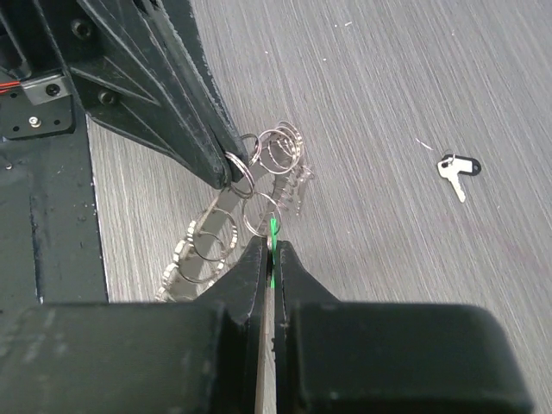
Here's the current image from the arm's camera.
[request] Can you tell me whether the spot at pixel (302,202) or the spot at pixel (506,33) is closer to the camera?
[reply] The spot at pixel (302,202) is closer to the camera.
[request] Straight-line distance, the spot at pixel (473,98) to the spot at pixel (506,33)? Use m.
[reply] Approximately 0.125 m.
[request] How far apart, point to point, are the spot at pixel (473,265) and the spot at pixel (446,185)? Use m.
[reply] Estimated: 0.093 m.
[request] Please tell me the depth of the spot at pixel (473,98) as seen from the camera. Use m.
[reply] 0.423 m from the camera.
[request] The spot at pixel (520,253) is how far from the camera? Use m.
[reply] Somewhere near 0.376 m.
